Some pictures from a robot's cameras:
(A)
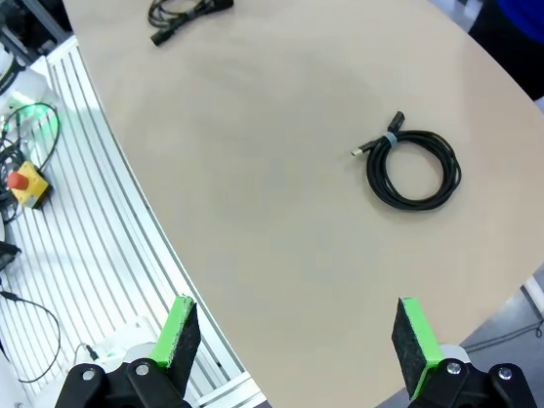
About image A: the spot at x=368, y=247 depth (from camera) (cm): 43.6
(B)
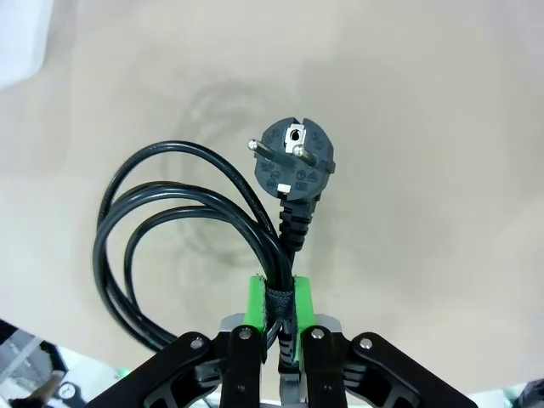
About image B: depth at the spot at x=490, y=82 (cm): 17.2
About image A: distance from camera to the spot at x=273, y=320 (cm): 42.7
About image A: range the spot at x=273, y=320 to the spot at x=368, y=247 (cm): 15.2
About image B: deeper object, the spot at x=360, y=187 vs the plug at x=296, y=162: spot at x=360, y=187
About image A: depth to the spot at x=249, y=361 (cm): 41.7
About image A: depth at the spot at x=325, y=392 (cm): 39.3
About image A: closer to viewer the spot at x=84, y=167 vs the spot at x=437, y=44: spot at x=437, y=44
